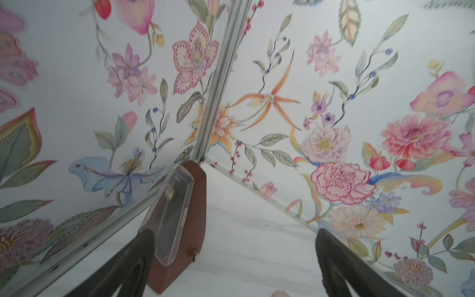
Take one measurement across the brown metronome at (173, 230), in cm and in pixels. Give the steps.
Physical size ≈ 20.3 cm
Opposite edges: (147, 284), (204, 171)
Size in the image = sqrt((204 - 147)^2 + (284 - 171)^2) = 127 px
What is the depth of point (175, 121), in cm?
44.3
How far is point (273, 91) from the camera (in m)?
0.486
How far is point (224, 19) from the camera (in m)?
0.429
